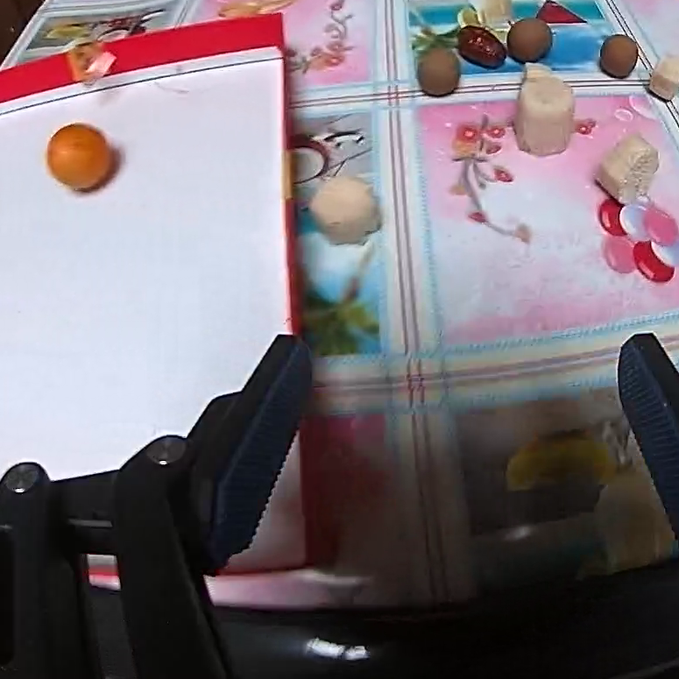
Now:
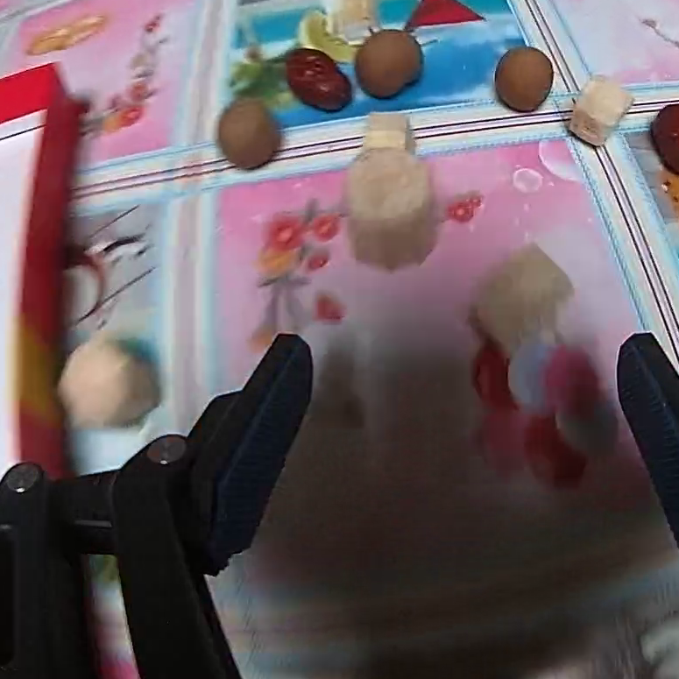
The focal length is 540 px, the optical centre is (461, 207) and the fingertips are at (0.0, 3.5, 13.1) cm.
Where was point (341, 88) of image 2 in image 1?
[500, 51]
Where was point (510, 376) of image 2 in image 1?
[621, 218]
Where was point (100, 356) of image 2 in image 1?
[352, 186]
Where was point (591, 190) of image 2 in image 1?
[665, 125]
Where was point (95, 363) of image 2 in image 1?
[348, 190]
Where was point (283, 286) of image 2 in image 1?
[470, 161]
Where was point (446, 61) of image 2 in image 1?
[564, 45]
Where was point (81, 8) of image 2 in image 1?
out of view
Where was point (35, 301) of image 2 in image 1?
[287, 162]
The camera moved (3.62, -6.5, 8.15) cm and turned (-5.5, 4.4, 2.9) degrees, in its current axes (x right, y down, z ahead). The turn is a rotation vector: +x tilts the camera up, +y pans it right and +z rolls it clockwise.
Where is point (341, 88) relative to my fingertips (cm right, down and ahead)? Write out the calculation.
Same point in image 1: (500, 51)
Lens distortion: small
With the camera's turn undone = (500, 51) rotated by (5.5, -4.4, -2.9) degrees = (450, -7)
Shift in x = 450 - 341 = 109 px
Pixels from centre = 450 - 461 = -11 px
Depth = (focal length * move right - pixels from centre * move ahead) / shift = (540 * 3.62 - (-11) * 8.15) / 109 = (1954.8 - (-89.65)) / 109 = 2044.45 / 109 = 18.8 cm
Right of the camera ~ -4.3 cm
Down from the camera ~ -4.3 cm
Offset = (right, down, depth) - fingertips = (-4.3, -4.3, 18.8) - (0.0, 3.5, 13.1) = (-4.3, -7.8, 5.7) cm
If I closed now, would that point be between the fingertips? no
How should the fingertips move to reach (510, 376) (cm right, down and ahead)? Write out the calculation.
Same point in image 1: (621, 218)
Lens distortion: small
With the camera's turn undone = (621, 218) rotated by (5.5, -4.4, -2.9) degrees = (576, 159)
Shift in y = 159 - 376 = -217 px
Pixels from centre = 159 - 207 = -48 px
Depth = (focal length * move down - pixels from centre * move ahead) / shift = (540 * (-6.5) - (-48) * 8.15) / (-217) = (-3510 - (-391.2)) / (-217) = -3118.8 / (-217) = 14.4 cm
Right of the camera ~ 1.3 cm
Down from the camera ~ 4.7 cm
Offset = (right, down, depth) - fingertips = (1.3, 4.7, 14.4) - (0.0, 3.5, 13.1) = (1.3, 1.2, 1.3) cm
If I closed now, would that point be between the fingertips? maybe
